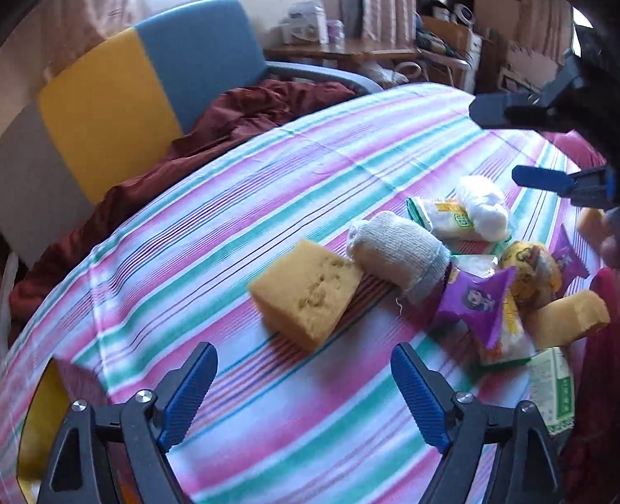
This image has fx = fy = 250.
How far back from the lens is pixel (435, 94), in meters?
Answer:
0.454 m.
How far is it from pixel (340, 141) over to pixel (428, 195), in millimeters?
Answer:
145 mm.
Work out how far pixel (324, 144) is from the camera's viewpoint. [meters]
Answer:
0.322 m.
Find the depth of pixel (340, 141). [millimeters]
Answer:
325 mm.
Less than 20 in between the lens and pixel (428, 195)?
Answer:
Yes.
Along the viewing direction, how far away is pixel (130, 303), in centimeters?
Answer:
20.2 cm.
